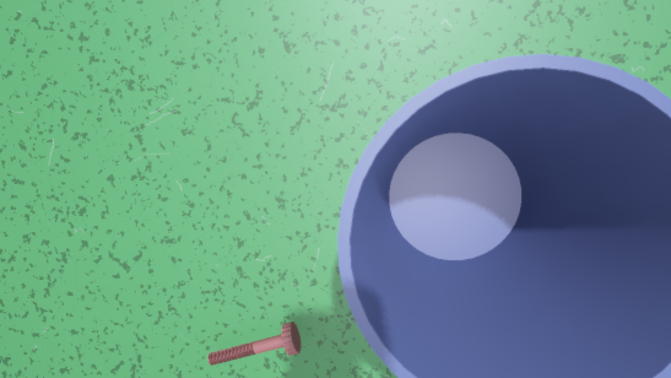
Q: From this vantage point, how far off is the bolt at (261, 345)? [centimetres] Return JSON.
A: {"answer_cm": 20}
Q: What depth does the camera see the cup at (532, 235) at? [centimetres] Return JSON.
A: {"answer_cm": 17}
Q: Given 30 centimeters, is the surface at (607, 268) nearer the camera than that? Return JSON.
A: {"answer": true}
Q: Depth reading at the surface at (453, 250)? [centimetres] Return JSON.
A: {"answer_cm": 19}
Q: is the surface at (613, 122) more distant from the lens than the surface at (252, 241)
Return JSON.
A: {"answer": false}
